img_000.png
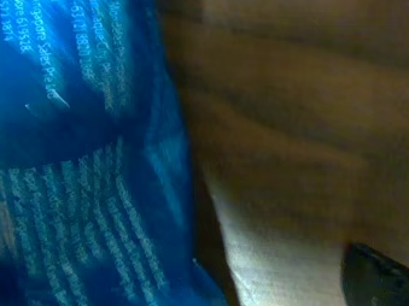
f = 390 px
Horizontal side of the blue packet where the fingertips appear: right
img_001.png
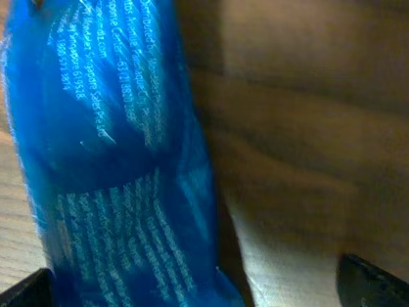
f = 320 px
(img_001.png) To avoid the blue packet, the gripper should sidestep right.
